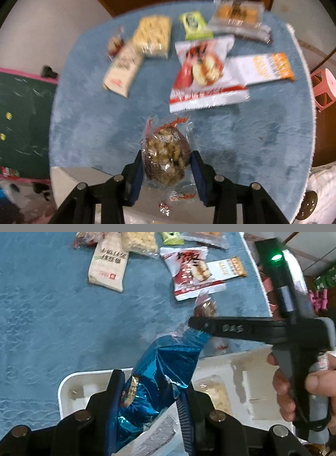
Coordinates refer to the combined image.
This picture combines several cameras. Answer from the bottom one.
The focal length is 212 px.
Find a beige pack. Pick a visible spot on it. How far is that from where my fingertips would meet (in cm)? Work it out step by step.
Where the fingertips would meet: at (145, 378), depth ≈ 13.1 cm
Beige pack: at (110, 265), depth ≈ 33.6 cm
Ahead = object depth − fingertip depth = 33.6 − 13.1 = 20.5 cm
Right of the fingertips ≈ -5.8 cm
Down from the fingertips ≈ -13.0 cm
Total distance = √(ahead² + right² + down²) = √(20.5² + (-5.8)² + (-13.0)²) = 25.0 cm
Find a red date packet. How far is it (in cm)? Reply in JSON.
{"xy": [191, 271], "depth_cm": 34.4}
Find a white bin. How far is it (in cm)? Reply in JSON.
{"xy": [78, 378], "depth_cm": 21.2}
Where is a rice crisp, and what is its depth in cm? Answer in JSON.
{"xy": [137, 237], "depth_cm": 34.5}
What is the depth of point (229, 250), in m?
0.46
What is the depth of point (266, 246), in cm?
16.8
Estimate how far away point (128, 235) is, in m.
0.34
